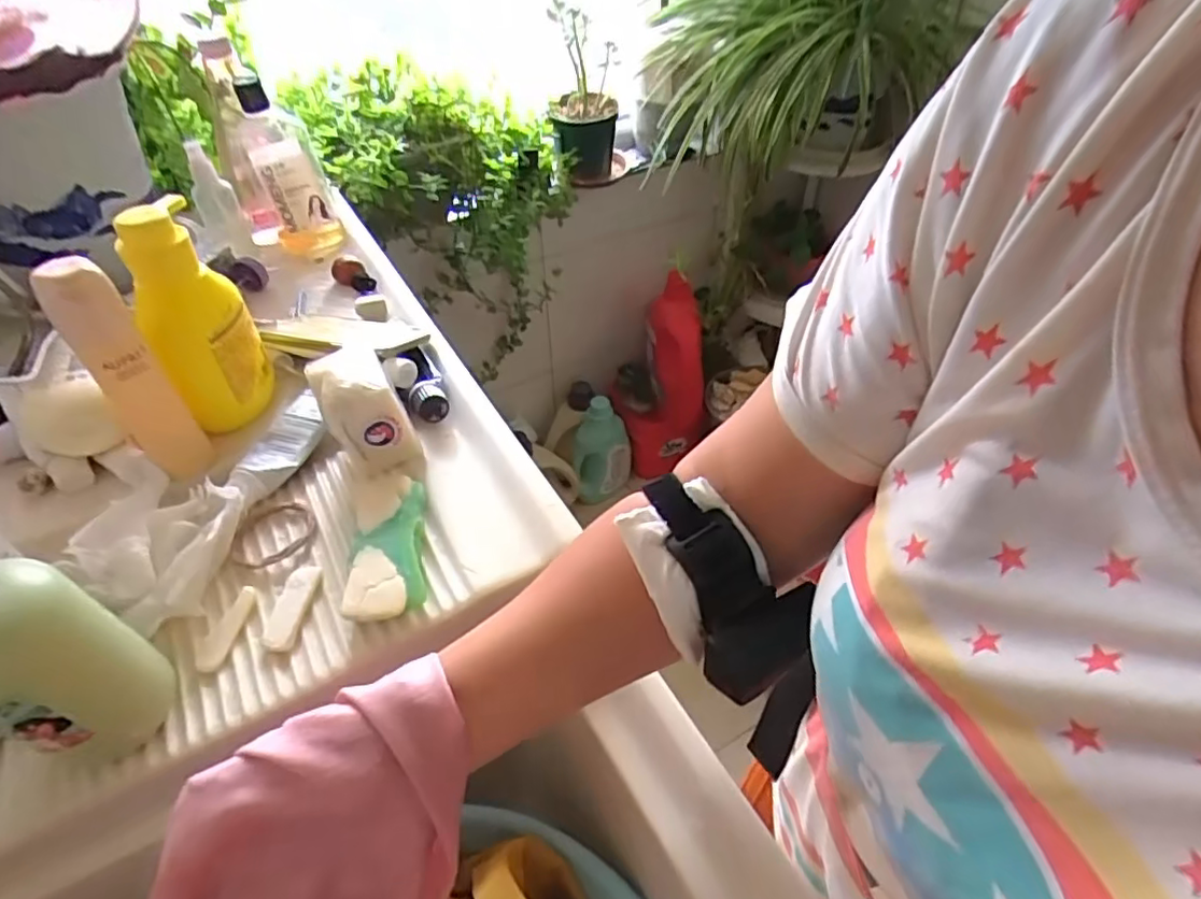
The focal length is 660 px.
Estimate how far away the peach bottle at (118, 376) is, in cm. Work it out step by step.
Endpoints: (52, 259), (200, 477)
Physical size ≈ 18.3 cm
Apparent size = √((200 − 52)² + (477 − 259)²) = 263 px
Depth = focal length × physical size / apparent size = 660 × 18.3 / 263 = 45.9 cm
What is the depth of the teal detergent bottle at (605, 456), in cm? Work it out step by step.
Endpoints: (601, 395), (601, 503)
Physical size ≈ 28.3 cm
Apparent size = 503 − 395 = 108 px
Depth = focal length × physical size / apparent size = 660 × 28.3 / 108 = 172.9 cm
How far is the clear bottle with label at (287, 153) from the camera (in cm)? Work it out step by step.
Endpoints: (246, 70), (321, 257)
Physical size ≈ 22.1 cm
Apparent size = √((321 − 246)² + (257 − 70)²) = 201 px
Depth = focal length × physical size / apparent size = 660 × 22.1 / 201 = 72.6 cm
